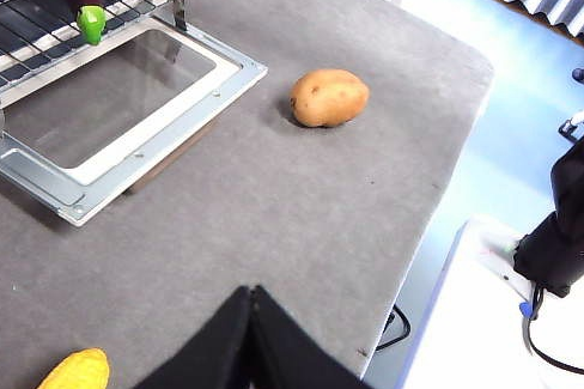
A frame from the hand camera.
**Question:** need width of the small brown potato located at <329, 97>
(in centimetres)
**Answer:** I'd say 6.1cm.

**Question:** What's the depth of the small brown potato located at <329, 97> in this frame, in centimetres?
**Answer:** Somewhere near 58.2cm.

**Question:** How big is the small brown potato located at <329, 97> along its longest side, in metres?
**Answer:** It's about 0.087m long.

